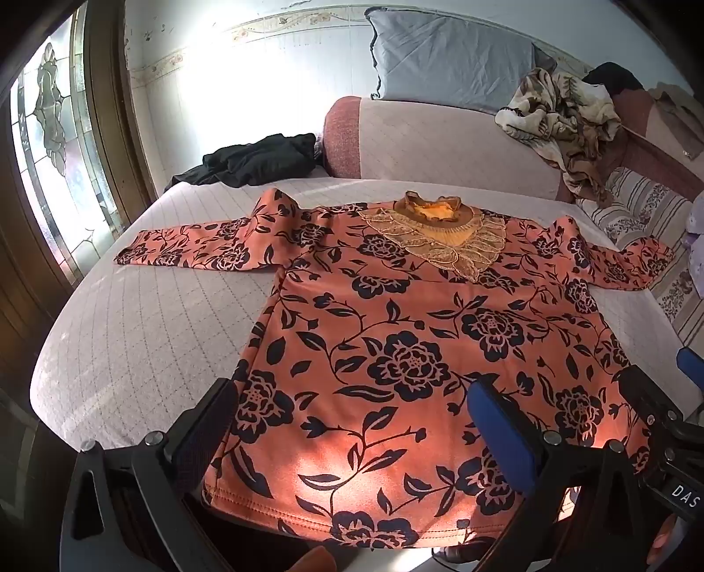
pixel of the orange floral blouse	x=396, y=352
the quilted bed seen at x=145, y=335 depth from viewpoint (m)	0.271
